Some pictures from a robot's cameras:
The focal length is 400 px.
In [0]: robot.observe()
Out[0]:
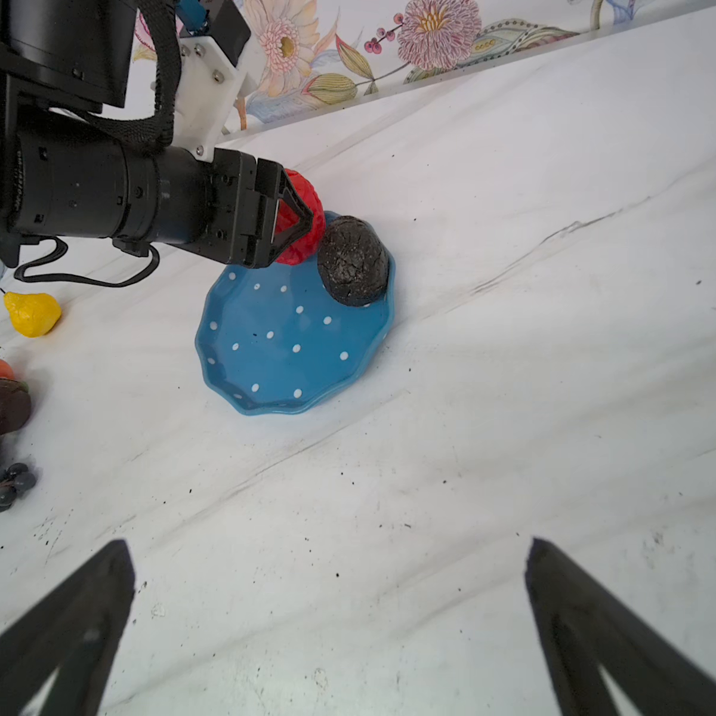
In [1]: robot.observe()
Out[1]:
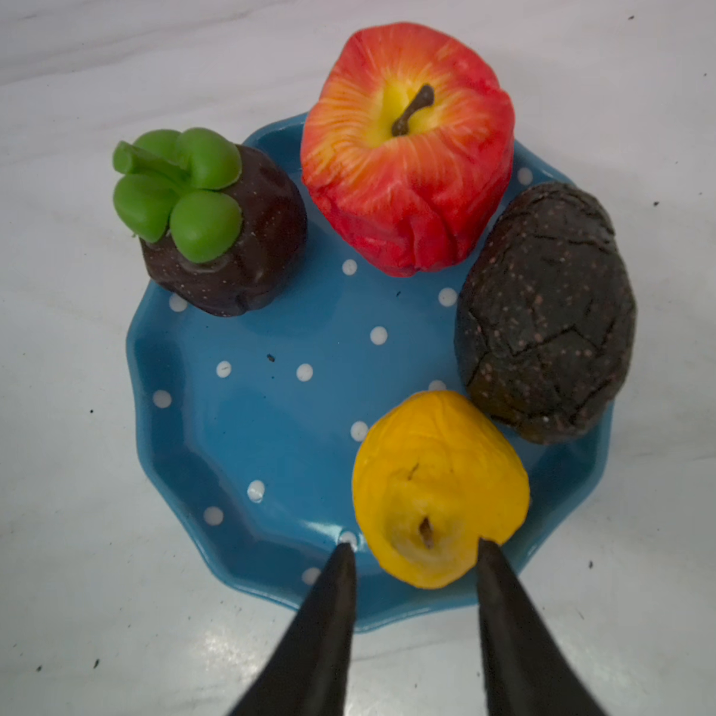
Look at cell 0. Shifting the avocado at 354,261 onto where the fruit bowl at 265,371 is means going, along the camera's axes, 3.0 in to the left, 3.2 in down and 2.0 in forward.
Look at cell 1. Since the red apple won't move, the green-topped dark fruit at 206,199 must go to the right in the image to meet it.
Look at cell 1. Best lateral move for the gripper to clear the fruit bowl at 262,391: right.
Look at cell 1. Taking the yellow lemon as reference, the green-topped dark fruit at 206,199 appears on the left side in the photo.
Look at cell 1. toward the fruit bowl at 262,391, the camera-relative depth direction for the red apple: farther
